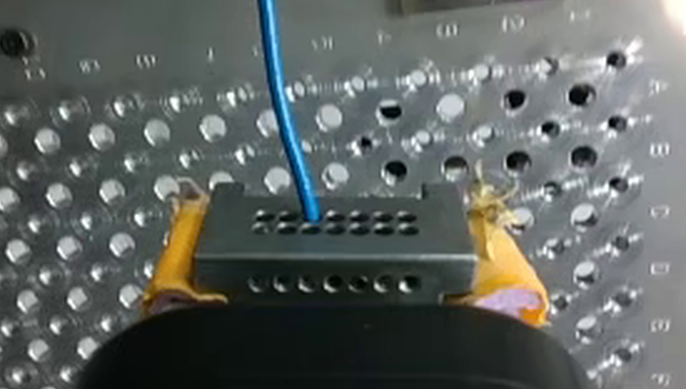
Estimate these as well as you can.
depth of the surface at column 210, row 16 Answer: 0.249 metres
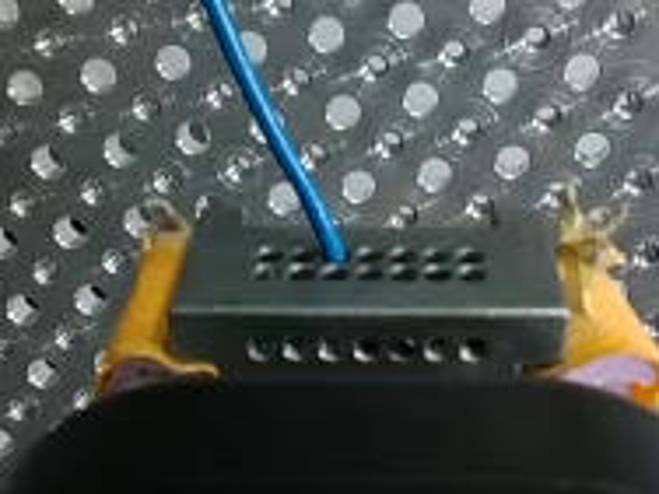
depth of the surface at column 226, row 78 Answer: 0.274 metres
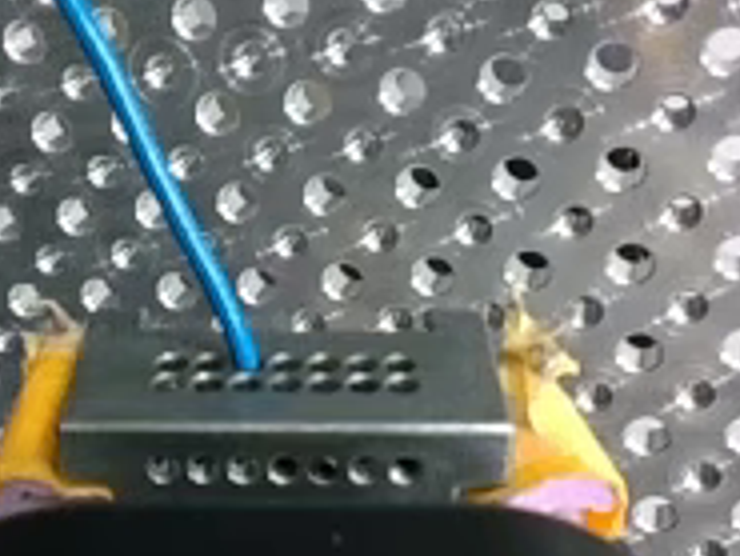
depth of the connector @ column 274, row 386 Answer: 0.113 metres
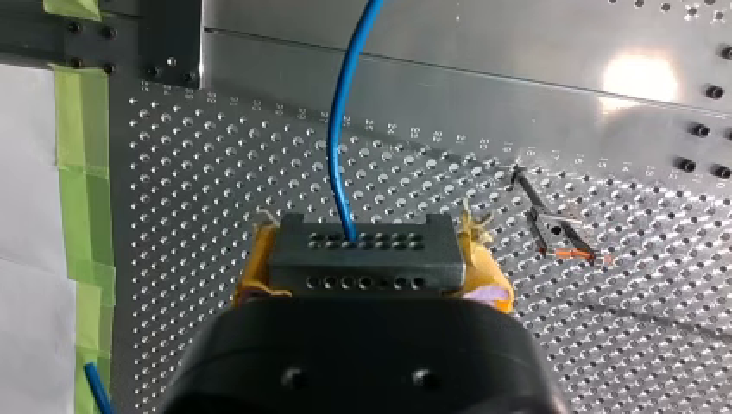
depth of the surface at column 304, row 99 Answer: 0.445 metres
